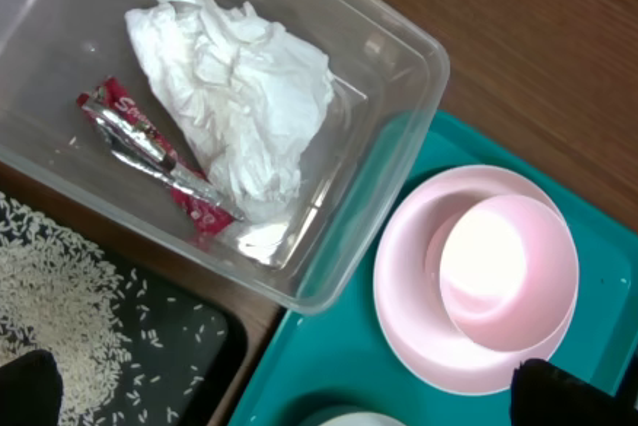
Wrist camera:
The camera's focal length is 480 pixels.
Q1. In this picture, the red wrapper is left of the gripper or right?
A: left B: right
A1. A

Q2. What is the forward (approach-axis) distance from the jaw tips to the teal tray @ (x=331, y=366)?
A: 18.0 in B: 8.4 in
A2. B

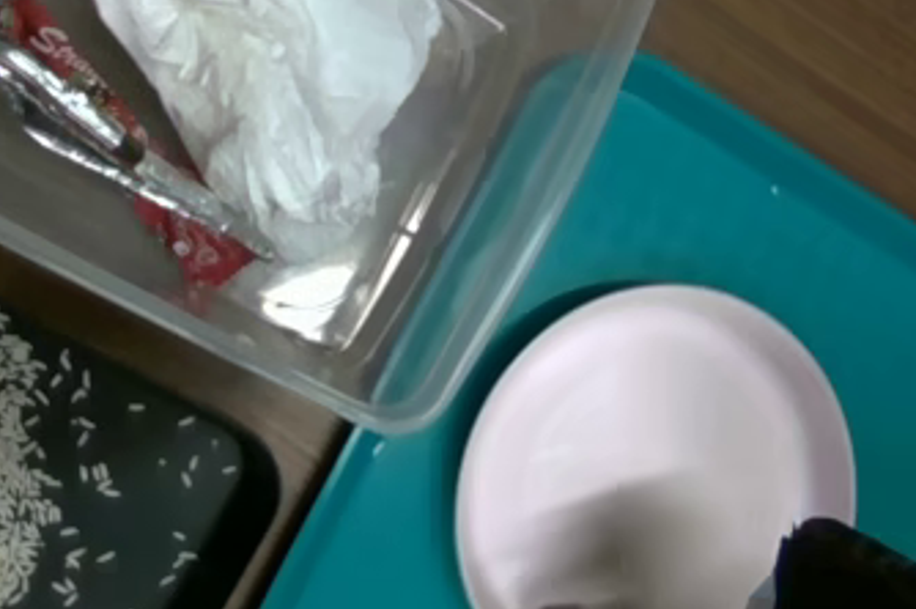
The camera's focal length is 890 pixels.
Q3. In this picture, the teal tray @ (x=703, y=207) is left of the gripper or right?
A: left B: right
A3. B

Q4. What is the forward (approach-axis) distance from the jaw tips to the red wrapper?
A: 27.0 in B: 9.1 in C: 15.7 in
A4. B

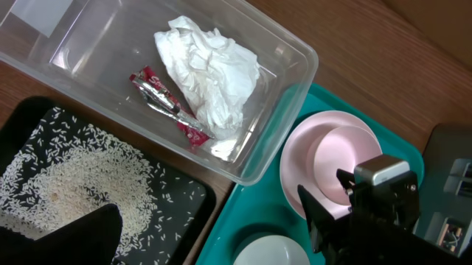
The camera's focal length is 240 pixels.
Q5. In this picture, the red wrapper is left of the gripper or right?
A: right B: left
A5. B

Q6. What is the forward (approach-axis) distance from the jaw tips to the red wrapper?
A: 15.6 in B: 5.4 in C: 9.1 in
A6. C

